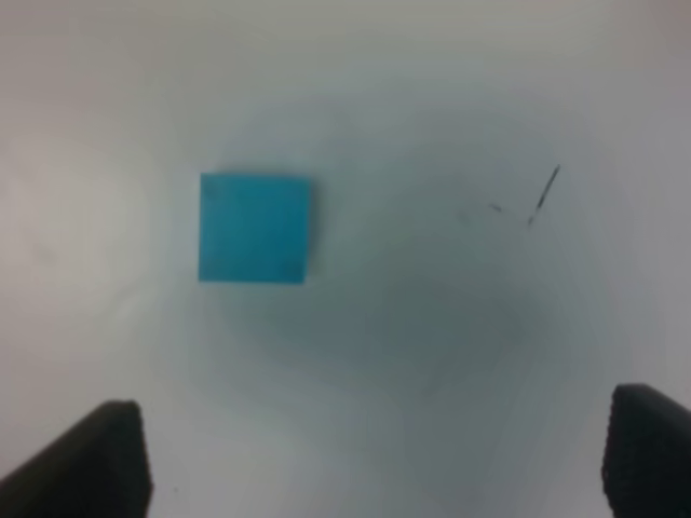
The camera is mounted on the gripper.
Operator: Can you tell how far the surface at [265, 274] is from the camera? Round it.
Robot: 24 cm
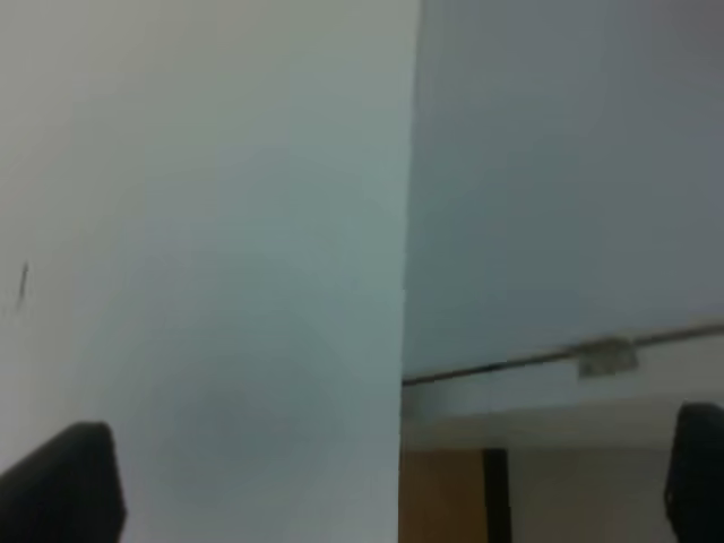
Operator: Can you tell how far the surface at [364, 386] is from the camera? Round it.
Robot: 52 cm
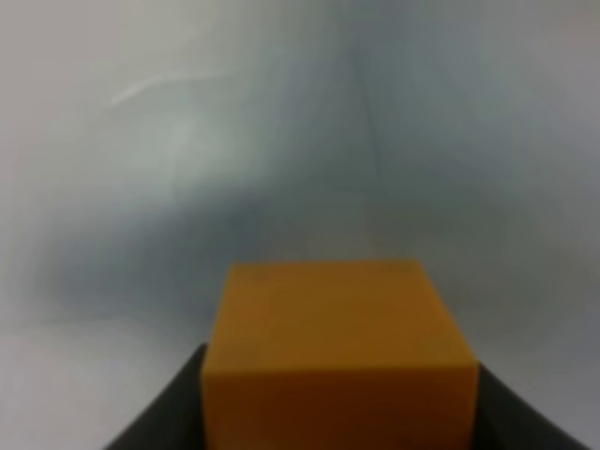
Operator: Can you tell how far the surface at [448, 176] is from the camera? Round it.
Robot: 14 cm
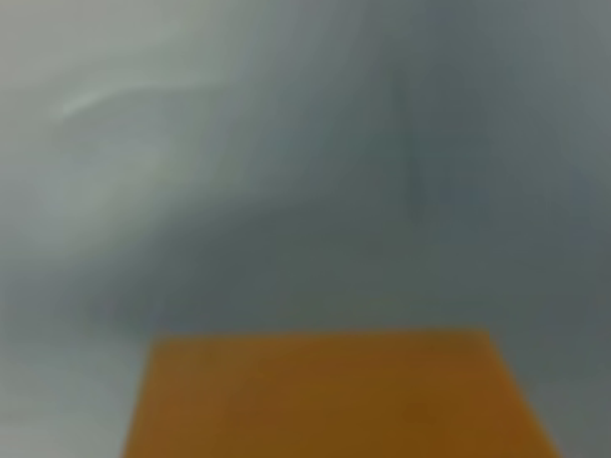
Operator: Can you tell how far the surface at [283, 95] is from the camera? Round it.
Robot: 17 cm
